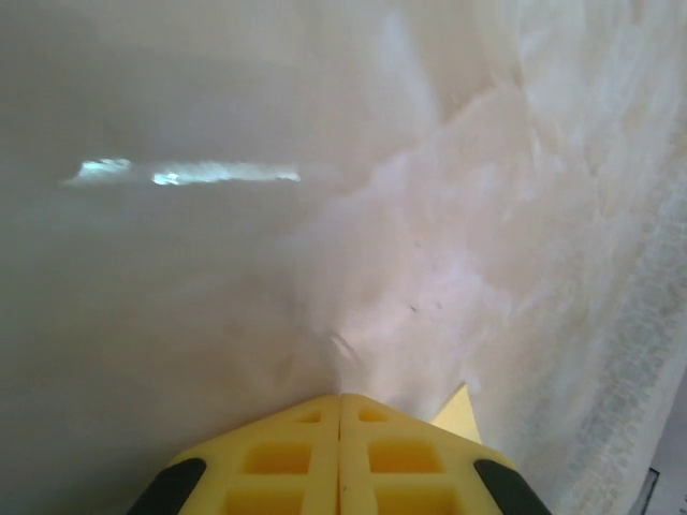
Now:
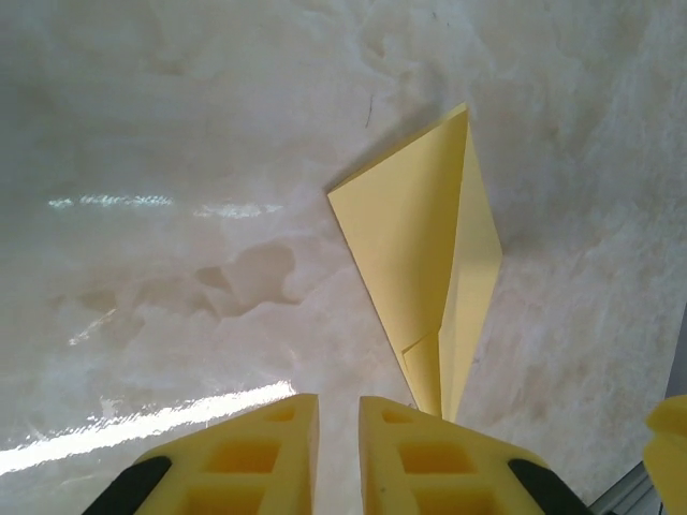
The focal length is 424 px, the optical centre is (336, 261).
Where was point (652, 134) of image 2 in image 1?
out of view
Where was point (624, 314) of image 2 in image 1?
[631, 421]
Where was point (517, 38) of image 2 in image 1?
[548, 243]
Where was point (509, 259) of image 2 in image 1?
hidden
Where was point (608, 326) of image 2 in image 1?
[614, 446]
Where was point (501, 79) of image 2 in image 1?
[520, 313]
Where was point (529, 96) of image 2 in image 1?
[557, 302]
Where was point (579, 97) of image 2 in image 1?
[618, 254]
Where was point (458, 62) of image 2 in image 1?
[455, 342]
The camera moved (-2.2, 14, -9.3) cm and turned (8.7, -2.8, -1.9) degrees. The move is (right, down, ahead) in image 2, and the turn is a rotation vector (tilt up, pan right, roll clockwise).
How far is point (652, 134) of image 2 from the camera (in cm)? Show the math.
Same point in image 1: out of view, so can't triangulate
Depth ≈ 36.3 cm
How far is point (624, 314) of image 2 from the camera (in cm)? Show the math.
Same point in image 1: (631, 421)
Lens distortion: small
Corrected for the turn = (631, 421) rotated by (-8.7, 2.8, 1.9) degrees = (680, 519)
Disparity in y = 519 − 314 = 205 px
Pixels from centre = 519 − 261 = 258 px
Depth = (focal length × move down − pixels from centre × move ahead) ÷ disparity = (424 × 14 − 258 × (-9.3)) ÷ 205 = (5936 − (-2399.4)) ÷ 205 = 8335.4 ÷ 205 = 40.7 cm
